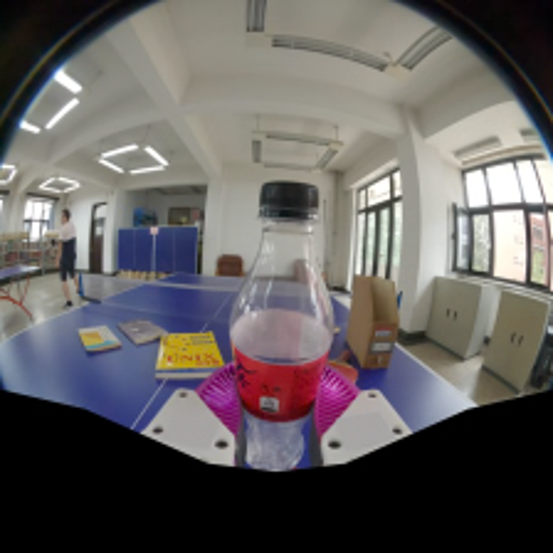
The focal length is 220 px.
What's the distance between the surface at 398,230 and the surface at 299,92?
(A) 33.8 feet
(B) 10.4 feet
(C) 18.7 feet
B
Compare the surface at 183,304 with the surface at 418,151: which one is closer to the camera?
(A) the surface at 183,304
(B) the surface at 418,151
A
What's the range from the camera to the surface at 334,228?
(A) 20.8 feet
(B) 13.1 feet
A
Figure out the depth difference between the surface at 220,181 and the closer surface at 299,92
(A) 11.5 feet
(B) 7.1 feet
A
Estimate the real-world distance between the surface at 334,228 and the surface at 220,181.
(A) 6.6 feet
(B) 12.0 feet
B
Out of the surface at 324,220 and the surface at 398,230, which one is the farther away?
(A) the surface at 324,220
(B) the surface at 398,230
A
